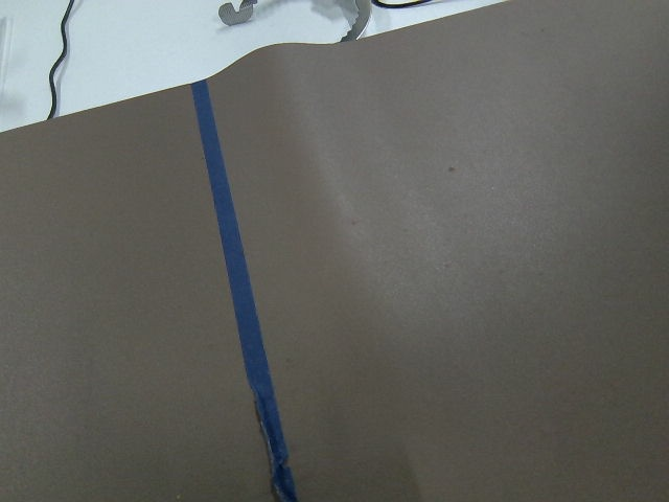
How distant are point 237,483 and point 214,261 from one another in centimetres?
10.4

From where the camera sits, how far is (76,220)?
0.265 meters

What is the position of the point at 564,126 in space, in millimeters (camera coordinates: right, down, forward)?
(127, -71, 268)

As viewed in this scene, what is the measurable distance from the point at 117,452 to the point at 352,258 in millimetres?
134

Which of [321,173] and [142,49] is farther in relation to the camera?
[142,49]

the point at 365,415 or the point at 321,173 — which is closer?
the point at 365,415

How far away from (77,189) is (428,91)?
0.210 m

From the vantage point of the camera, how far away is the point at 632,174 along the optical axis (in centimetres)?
25.0

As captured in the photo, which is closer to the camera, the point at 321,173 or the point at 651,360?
the point at 651,360

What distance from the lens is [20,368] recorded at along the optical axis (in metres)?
0.227

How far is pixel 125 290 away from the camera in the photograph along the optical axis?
0.242 meters

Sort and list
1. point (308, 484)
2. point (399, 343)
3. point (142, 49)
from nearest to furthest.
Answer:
point (308, 484), point (399, 343), point (142, 49)

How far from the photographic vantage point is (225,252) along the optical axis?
0.810ft

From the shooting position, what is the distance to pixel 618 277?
22.4 centimetres

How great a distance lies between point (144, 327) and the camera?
0.759ft

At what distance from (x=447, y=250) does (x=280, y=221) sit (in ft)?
0.283

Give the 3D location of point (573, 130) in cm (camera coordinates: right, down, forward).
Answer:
(13.1, -6.8, 26.6)

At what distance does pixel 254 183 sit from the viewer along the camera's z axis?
0.873 ft

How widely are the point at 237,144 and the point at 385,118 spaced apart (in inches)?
3.40

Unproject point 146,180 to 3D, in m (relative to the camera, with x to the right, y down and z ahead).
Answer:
(-0.106, -0.041, 0.274)

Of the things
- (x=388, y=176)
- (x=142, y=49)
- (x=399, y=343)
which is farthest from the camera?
(x=142, y=49)

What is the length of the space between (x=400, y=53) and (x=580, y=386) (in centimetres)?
21.7

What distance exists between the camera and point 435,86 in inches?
11.42
